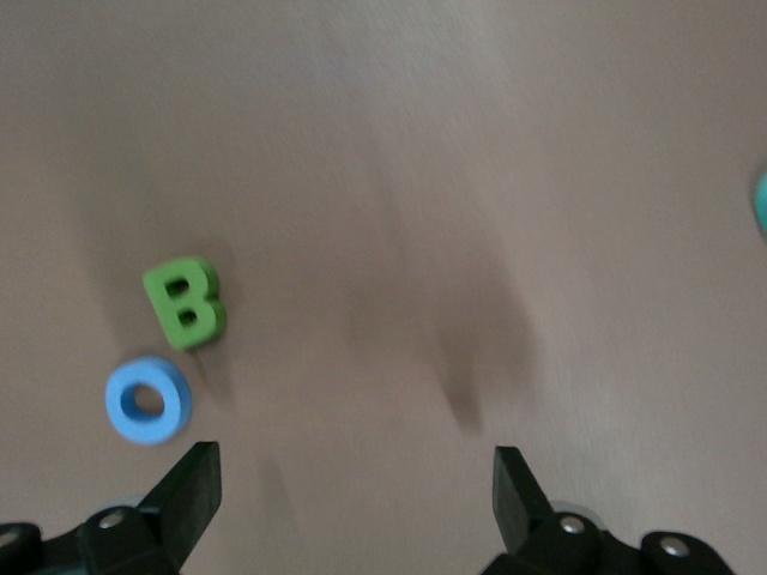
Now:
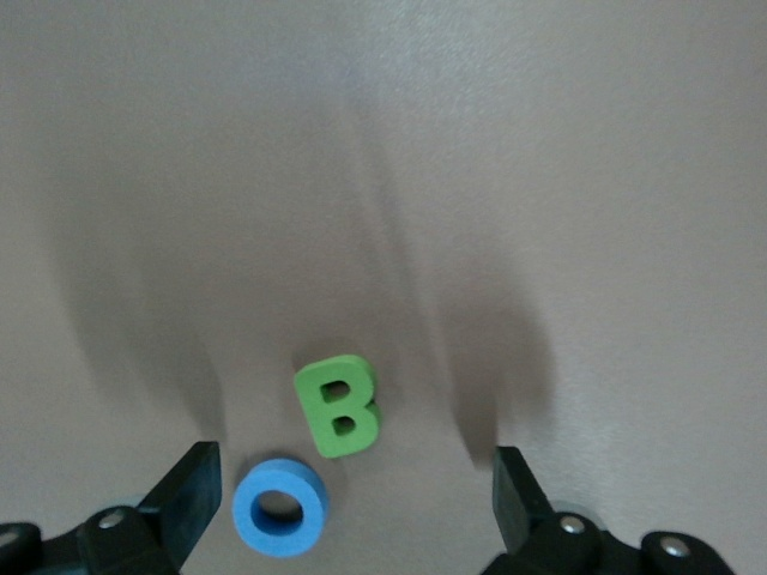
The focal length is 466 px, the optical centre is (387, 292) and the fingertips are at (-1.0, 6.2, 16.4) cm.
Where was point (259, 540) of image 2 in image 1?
[126, 426]
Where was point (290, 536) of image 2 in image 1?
[153, 423]
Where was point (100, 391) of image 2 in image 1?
out of view
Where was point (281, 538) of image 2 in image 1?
[144, 425]
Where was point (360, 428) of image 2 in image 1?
[201, 319]
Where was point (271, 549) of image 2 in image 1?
[136, 434]
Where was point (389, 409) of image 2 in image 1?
[237, 307]
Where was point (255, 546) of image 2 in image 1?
[122, 431]
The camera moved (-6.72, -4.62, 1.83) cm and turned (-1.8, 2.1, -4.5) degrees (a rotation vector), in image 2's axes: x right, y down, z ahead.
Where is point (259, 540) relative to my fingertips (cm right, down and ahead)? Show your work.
In image 1: (126, 426)
Lens distortion: small
Corrected for the turn = (126, 426) rotated by (1.8, -2.1, 4.5) degrees = (96, 391)
Parallax in x = 96 - 259 = -163 px
Pixels from centre = 96 - 387 = -291 px
Depth = (focal length · move right - pixels from centre · move ahead) / parallax = (466 · (-6.72) - (-291) · 1.83) / (-163) = (-3131.52 - (-532.53)) / (-163) = -2598.99 / (-163) = 15.9 cm
Right of the camera = (x - centre x) · depth / focal length = (259 - 387) · 15.9 / 466 = -4.4 cm
Down from the camera = (y - centre y) · depth / focal length = (540 - 292) · 15.9 / 466 = 8.5 cm
From the fingertips = (right, down, depth) - fingertips = (-4.4, 8.5, 15.9) - (-1.0, 6.2, 16.4) = (-3.4, 2.3, -0.5) cm
Between the fingers? no
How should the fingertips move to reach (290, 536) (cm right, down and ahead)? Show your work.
In image 1: (153, 423)
Lens distortion: small
Corrected for the turn = (153, 423) rotated by (1.8, -2.1, 4.5) degrees = (124, 390)
Parallax in x = 124 - 290 = -166 px
Pixels from centre = 124 - 387 = -263 px
Depth = (focal length · move right - pixels from centre · move ahead) / parallax = (466 · (-6.72) - (-263) · 1.83) / (-166) = (-3131.52 - (-481.29)) / (-166) = -2650.23 / (-166) = 16.0 cm
Right of the camera = (x - centre x) · depth / focal length = (290 - 387) · 16.0 / 466 = -3.3 cm
Down from the camera = (y - centre y) · depth / focal length = (536 - 292) · 16.0 / 466 = 8.4 cm
From the fingertips = (right, down, depth) - fingertips = (-3.3, 8.4, 16.0) - (-1.0, 6.2, 16.4) = (-2.3, 2.2, -0.4) cm
Between the fingers? no
